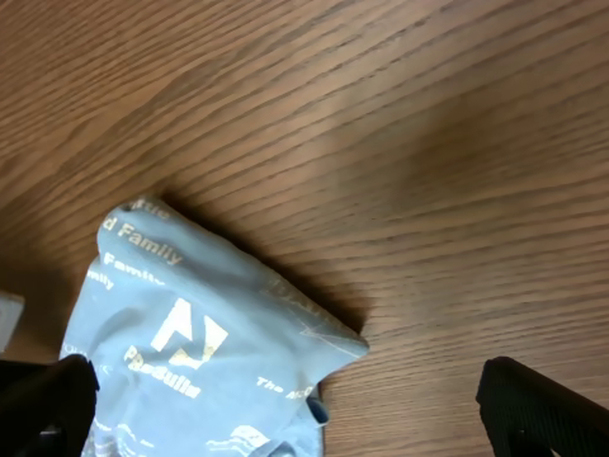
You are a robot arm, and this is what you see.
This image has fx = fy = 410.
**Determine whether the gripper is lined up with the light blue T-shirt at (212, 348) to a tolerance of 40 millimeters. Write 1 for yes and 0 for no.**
0

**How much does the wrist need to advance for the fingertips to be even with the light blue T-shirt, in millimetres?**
124

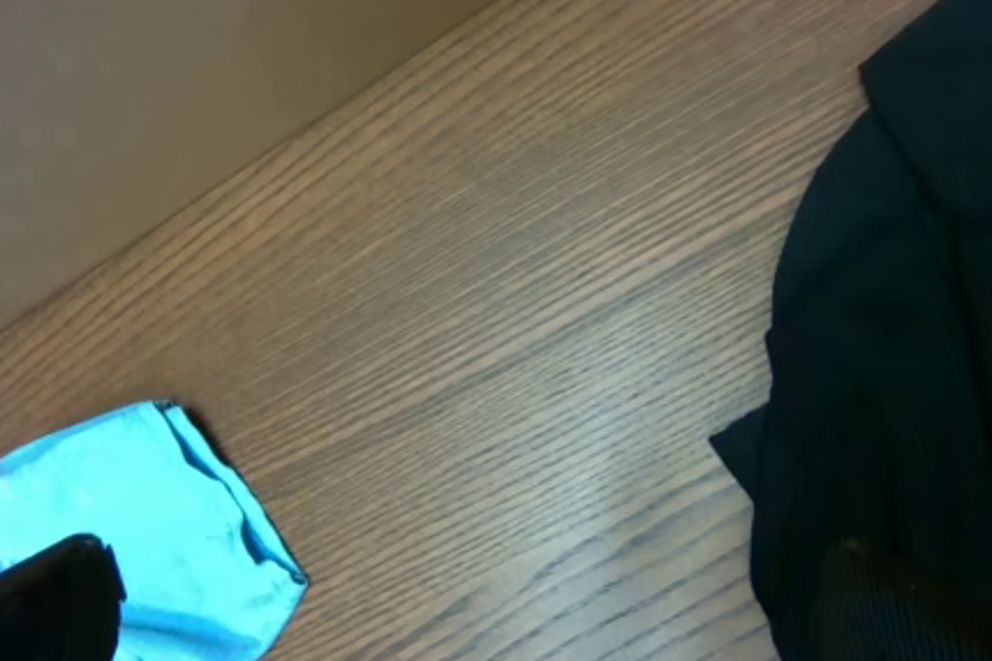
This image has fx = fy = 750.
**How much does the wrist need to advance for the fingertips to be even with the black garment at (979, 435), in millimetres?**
152

